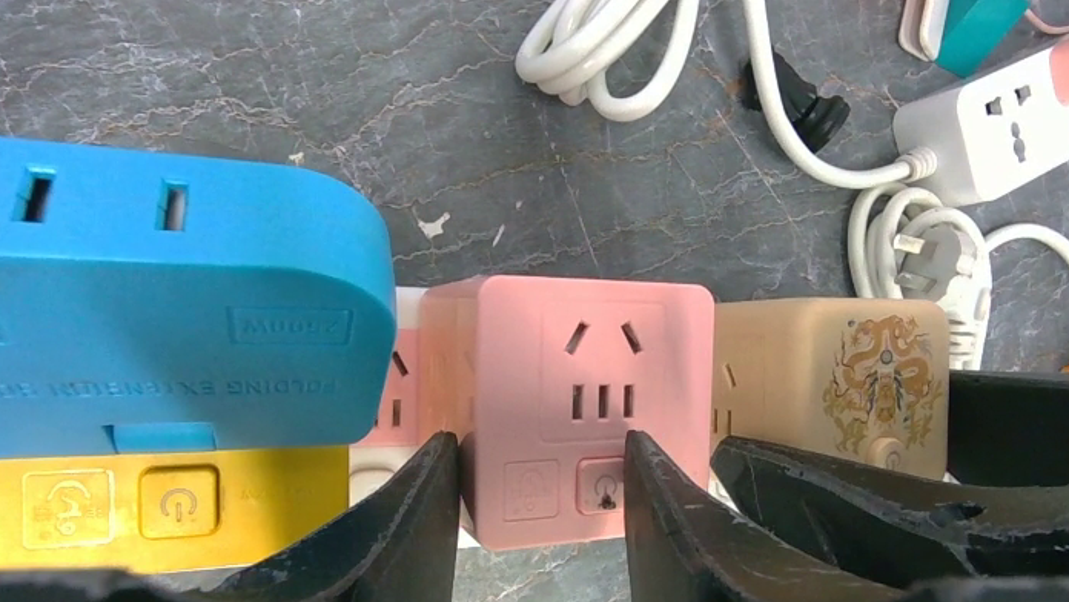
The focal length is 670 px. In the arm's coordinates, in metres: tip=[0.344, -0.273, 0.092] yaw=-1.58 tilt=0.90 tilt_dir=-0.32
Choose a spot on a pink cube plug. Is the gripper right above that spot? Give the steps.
Pink cube plug: pixel (587, 381)
Going straight down, the gripper lands at: (540, 450)
Error right in the picture ≈ 0.009 m
Error up in the picture ≈ 0.015 m
Picture right, in the arm's axes = (cos(yaw), sin(yaw)) = (cos(-1.58), sin(-1.58)) = (-0.009, -1.000)
Picture up, in the arm's axes = (-sin(yaw), cos(yaw)) = (1.000, -0.009)
Move = error right * picture right + error up * picture up = 0.009 * (-0.009, -1.000) + 0.015 * (1.000, -0.009) = (0.015, -0.009) m
New position = tip + move = (0.344, -0.273) + (0.015, -0.009) = (0.359, -0.282) m
Length of the move = sqrt(0.015^2 + (-0.009)^2) = 0.017 m
Lined up (within 0.02 m)? 0.017 < 0.02, so yes
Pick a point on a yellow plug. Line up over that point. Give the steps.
Yellow plug: pixel (165, 496)
Going straight down, the gripper lands at: (540, 450)
Error right in the picture ≈ -0.074 m
Error up in the picture ≈ -0.003 m
Picture right, in the arm's axes = (cos(yaw), sin(yaw)) = (cos(-1.58), sin(-1.58)) = (-0.009, -1.000)
Picture up, in the arm's axes = (-sin(yaw), cos(yaw)) = (1.000, -0.009)
Move = error right * picture right + error up * picture up = -0.074 * (-0.009, -1.000) + (-0.003) * (1.000, -0.009) = (-0.002, 0.074) m
New position = tip + move = (0.344, -0.273) + (-0.002, 0.074) = (0.342, -0.199) m
Length of the move = sqrt((-0.002)^2 + 0.074^2) = 0.074 m
Lined up before moving (within 0.02 m)? 0.074 >= 0.02, so no
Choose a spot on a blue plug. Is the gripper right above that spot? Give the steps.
Blue plug: pixel (119, 274)
Going straight down, the gripper lands at: (540, 450)
Error right in the picture ≈ -0.069 m
Error up in the picture ≈ 0.032 m
Picture right, in the arm's axes = (cos(yaw), sin(yaw)) = (cos(-1.58), sin(-1.58)) = (-0.009, -1.000)
Picture up, in the arm's axes = (-sin(yaw), cos(yaw)) = (1.000, -0.009)
Move = error right * picture right + error up * picture up = -0.069 * (-0.009, -1.000) + 0.032 * (1.000, -0.009) = (0.033, 0.069) m
New position = tip + move = (0.344, -0.273) + (0.033, 0.069) = (0.377, -0.204) m
Length of the move = sqrt(0.033^2 + 0.069^2) = 0.076 m
Lined up (within 0.02 m)? 0.076 >= 0.02, so no
